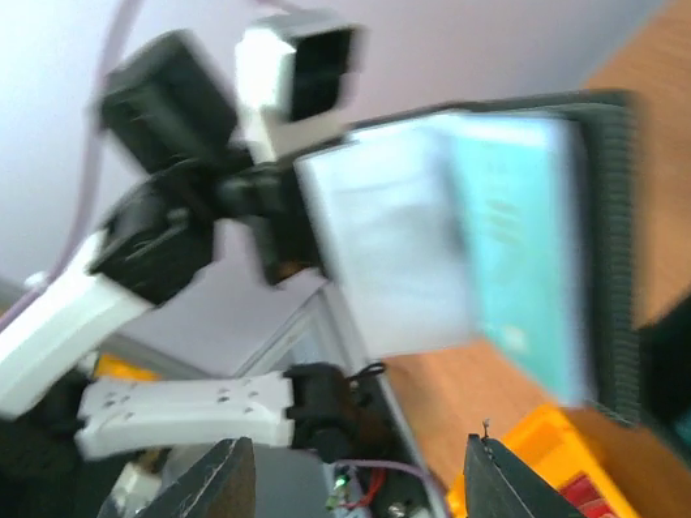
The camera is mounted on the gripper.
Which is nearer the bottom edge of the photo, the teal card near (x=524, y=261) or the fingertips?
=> the fingertips
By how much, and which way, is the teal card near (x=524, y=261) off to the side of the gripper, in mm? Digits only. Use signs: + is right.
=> +55
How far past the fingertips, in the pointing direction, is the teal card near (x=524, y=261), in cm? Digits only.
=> 8.8
